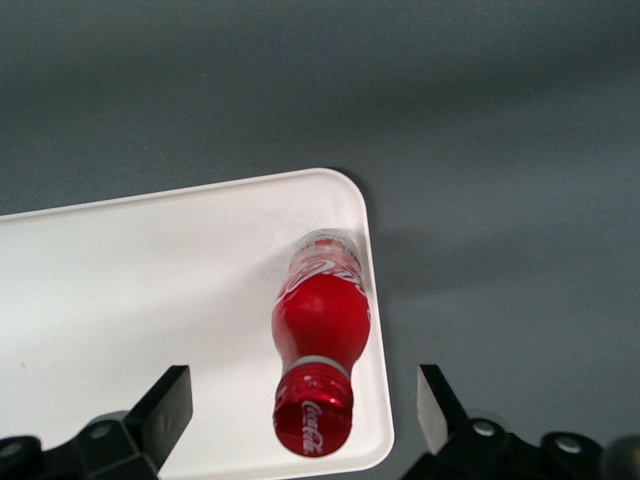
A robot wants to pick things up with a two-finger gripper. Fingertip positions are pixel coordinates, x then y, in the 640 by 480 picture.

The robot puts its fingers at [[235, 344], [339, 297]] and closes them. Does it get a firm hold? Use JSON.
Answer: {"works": false, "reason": "slips"}

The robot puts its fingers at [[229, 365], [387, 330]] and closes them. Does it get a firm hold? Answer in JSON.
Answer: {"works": true}

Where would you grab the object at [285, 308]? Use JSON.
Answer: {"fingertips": [[241, 401], [374, 325]]}

